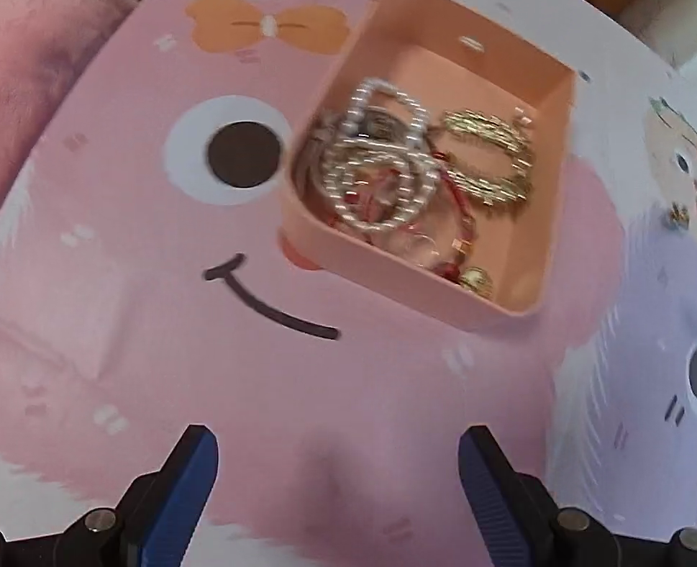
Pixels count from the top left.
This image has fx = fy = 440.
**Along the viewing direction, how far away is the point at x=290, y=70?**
about 9.7 in

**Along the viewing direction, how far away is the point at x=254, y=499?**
about 7.2 in

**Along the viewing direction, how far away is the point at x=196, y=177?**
about 8.5 in

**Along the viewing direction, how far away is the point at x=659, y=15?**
about 22.0 in

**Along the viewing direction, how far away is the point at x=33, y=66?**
about 14.5 in

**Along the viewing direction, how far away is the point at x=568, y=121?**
about 8.8 in

